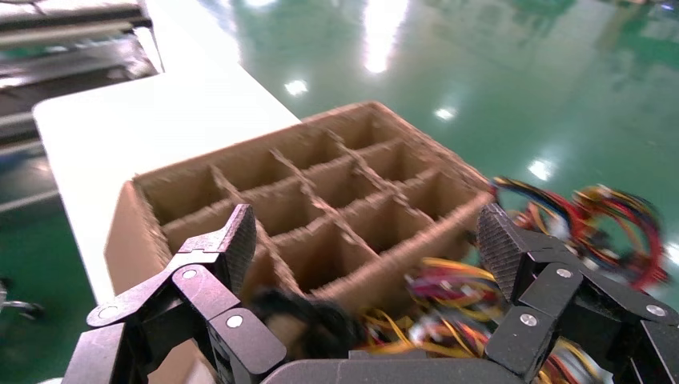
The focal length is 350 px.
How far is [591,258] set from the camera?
1.412 feet

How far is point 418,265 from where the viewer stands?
0.38m

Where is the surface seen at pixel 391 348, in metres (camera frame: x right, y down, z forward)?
(0.045, 0.138, 0.315)

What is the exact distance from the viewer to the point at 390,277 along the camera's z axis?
369mm

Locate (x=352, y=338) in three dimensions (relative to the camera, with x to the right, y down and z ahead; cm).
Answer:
(1.0, 13.3, 32.3)

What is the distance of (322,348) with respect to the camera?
0.33m

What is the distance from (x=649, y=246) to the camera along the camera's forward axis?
1.231 feet

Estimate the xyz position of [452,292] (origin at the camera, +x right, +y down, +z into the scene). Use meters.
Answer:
(0.115, 0.100, 0.362)

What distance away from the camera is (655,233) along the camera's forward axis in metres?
0.37

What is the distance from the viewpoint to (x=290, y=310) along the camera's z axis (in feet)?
1.04

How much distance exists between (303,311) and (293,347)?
0.05m

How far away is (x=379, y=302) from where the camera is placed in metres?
0.38

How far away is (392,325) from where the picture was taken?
1.113 ft
